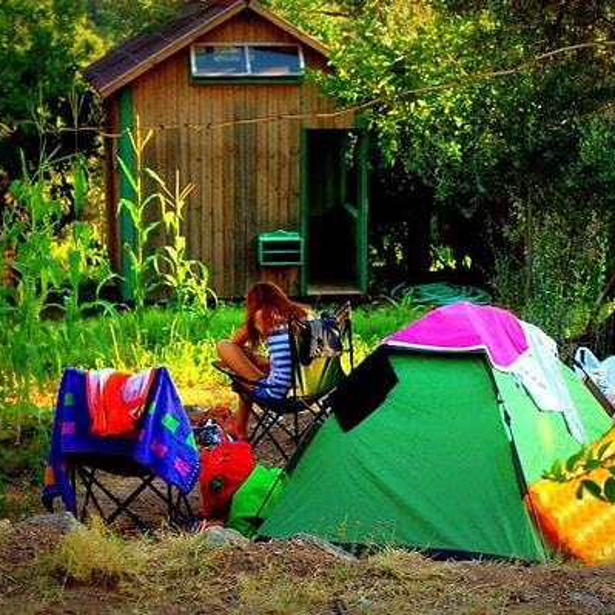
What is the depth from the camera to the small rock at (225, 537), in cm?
591.0
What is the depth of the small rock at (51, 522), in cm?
638.3
